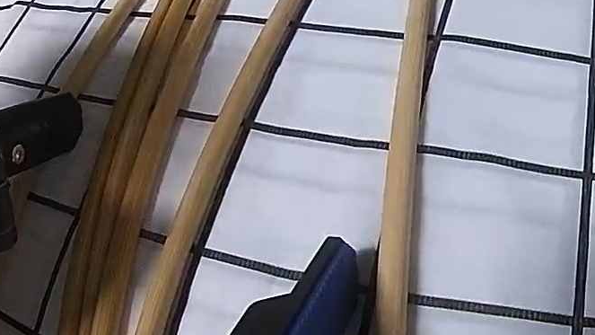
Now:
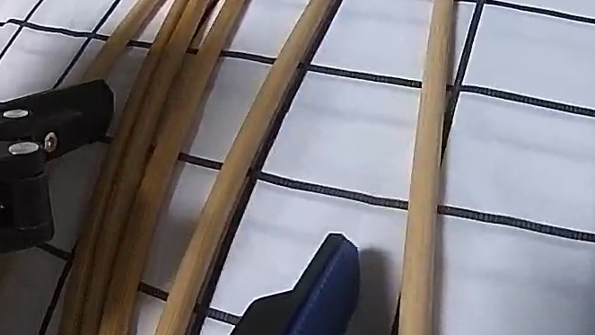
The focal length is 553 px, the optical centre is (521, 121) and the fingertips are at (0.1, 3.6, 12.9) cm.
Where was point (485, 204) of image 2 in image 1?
[463, 142]
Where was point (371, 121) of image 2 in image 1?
[356, 71]
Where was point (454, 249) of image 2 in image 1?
[433, 184]
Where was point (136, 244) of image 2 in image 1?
[138, 195]
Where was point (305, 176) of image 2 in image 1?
[294, 123]
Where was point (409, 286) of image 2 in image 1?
[390, 223]
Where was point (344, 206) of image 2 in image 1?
[329, 149]
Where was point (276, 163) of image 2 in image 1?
[268, 114]
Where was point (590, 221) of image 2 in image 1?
[566, 157]
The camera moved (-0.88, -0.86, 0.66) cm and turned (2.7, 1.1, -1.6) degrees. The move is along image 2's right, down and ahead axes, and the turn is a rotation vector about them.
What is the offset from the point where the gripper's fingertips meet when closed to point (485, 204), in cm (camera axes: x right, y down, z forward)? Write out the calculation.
In image 1: (463, 142)
Lens distortion: small
Corrected for the turn = (463, 142) rotated by (-2.7, -1.1, 1.6) degrees = (451, 166)
Shift in y = 166 − 204 = -38 px
Pixels from centre = 166 − 121 = 45 px
Depth = (focal length × move down − pixels from centre × move ahead) / shift = (553 × (-0.86) − 45 × 0.66) / (-38) = (-475.58 − 29.7) / (-38) = -505.28 / (-38) = 13.3 cm
Right of the camera = (x − centre x) × depth / focal length = (485 − 521) × 13.3 / 553 = -0.9 cm
Down from the camera = (y − centre y) × depth / focal length = (204 − 121) × 13.3 / 553 = 2.0 cm
From the fingertips = (right, down, depth) − fingertips = (-0.9, 2.0, 13.3) − (0.1, 3.6, 12.9) = (-1.0, -1.6, 0.4) cm
Between the fingers? maybe
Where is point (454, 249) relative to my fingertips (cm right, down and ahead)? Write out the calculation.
In image 1: (433, 184)
Lens distortion: small
Corrected for the turn = (433, 184) rotated by (-2.7, -1.1, 1.6) degrees = (419, 208)
Shift in y = 208 − 249 = -41 px
Pixels from centre = 208 − 121 = 87 px
Depth = (focal length × move down − pixels from centre × move ahead) / shift = (553 × (-0.86) − 87 × 0.66) / (-41) = (-475.58 − 57.42) / (-41) = -533 / (-41) = 13.0 cm
Right of the camera = (x − centre x) × depth / focal length = (454 − 521) × 13.0 / 553 = -1.6 cm
Down from the camera = (y − centre y) × depth / focal length = (249 − 121) × 13.0 / 553 = 3.0 cm
From the fingertips = (right, down, depth) − fingertips = (-1.6, 3.0, 13.0) − (0.1, 3.6, 12.9) = (-1.7, -0.6, 0.1) cm
Between the fingers? yes
